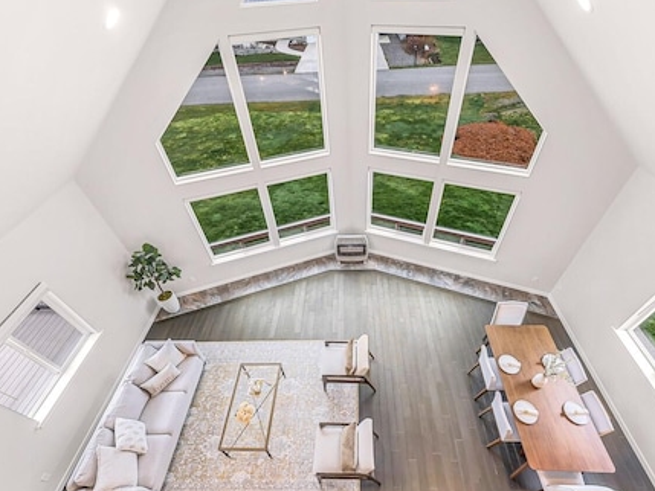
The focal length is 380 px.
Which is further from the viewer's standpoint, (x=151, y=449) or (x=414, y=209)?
(x=414, y=209)

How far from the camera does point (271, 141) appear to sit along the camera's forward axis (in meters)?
5.95

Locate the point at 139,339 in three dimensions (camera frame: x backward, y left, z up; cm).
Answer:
(-609, 292, -147)

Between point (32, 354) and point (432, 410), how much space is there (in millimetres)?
4815

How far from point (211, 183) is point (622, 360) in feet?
20.2

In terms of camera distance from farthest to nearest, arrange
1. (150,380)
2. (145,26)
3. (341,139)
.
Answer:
(341,139), (150,380), (145,26)

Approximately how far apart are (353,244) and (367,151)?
1763mm

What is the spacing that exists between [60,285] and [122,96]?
7.95 feet

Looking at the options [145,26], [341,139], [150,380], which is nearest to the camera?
[145,26]

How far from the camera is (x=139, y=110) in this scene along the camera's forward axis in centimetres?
495

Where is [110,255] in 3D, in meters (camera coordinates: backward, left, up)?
(-5.71, 3.14, -0.15)

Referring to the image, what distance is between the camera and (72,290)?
4.95 meters

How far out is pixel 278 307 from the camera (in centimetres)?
657

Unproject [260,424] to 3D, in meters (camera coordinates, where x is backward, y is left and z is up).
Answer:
(-4.76, 0.82, -2.24)

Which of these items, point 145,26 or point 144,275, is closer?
point 145,26

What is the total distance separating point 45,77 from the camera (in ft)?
9.51

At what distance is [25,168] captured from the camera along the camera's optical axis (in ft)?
11.9

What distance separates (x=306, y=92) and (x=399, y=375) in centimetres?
434

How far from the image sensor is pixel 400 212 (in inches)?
269

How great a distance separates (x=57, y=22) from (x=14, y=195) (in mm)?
1958

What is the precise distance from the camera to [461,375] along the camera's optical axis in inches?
208

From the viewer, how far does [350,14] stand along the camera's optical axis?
4.92 m

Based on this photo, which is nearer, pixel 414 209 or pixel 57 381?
pixel 57 381
